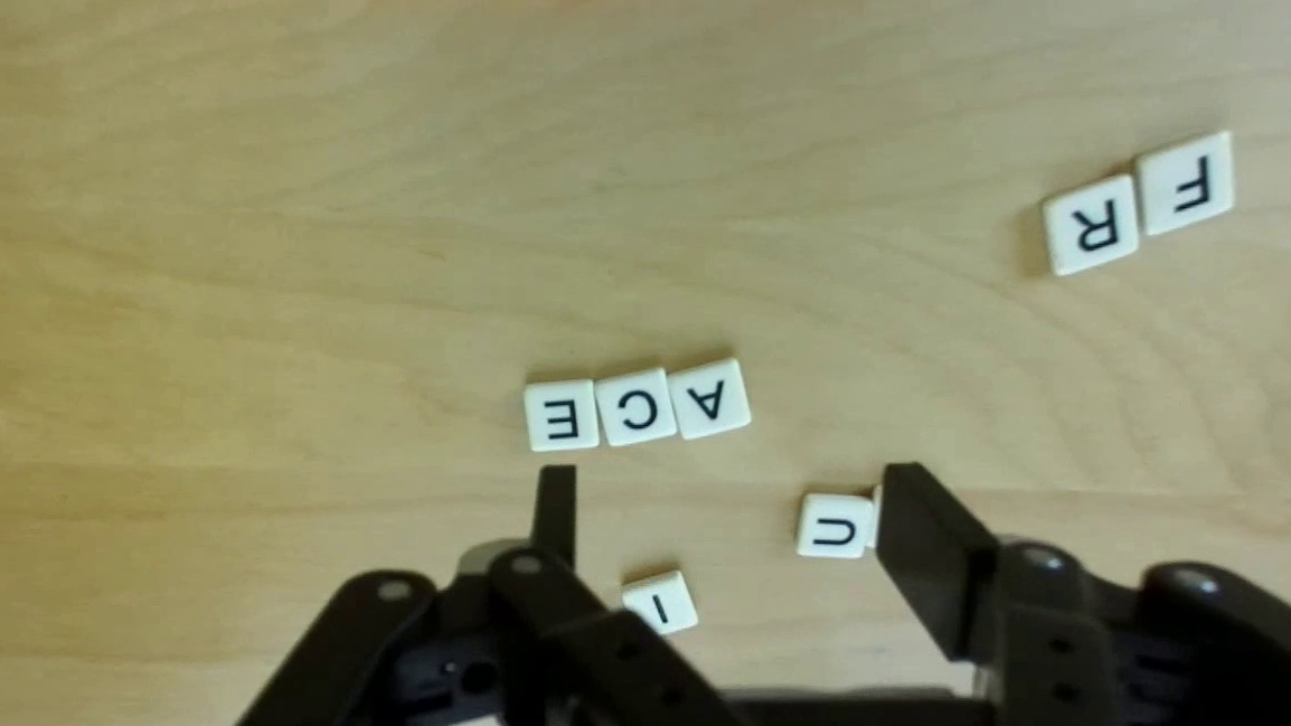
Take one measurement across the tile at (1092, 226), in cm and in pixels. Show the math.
Real size ~ 2.0 cm
Edge pixels: (1081, 188), (1104, 263)
Apparent size = sqrt((1104 - 1081)**2 + (263 - 188)**2) = 78 px
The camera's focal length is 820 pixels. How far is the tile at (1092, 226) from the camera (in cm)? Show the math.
Depth = focal length * real size / apparent size = 820 * 2.0 / 78 = 21.0 cm
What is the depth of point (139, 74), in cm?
18.6
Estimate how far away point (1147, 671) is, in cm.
11.4
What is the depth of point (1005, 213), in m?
0.197
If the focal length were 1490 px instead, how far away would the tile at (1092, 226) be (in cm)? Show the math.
Depth = focal length * real size / apparent size = 1490 * 2.0 / 78 = 38.2 cm
